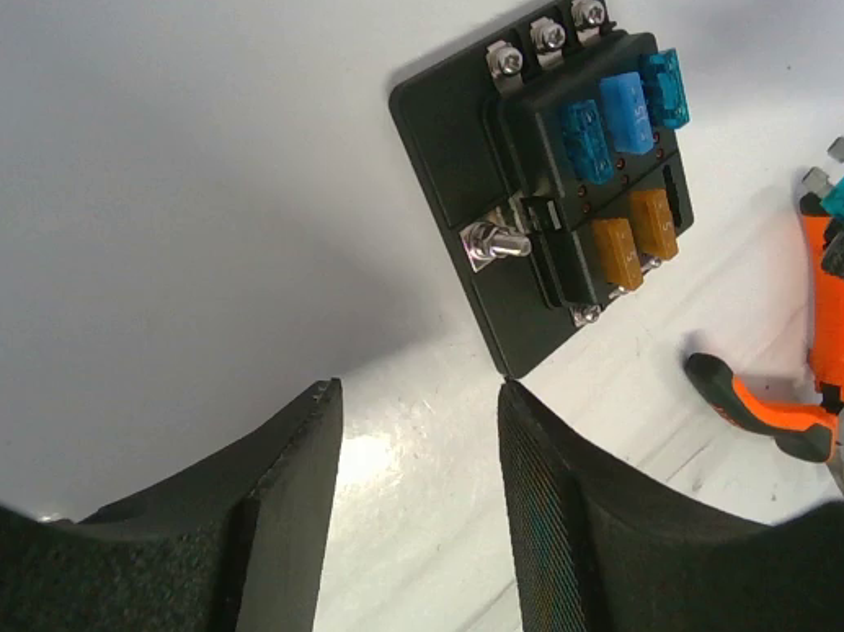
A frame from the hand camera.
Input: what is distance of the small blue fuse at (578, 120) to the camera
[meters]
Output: 0.15 meters.
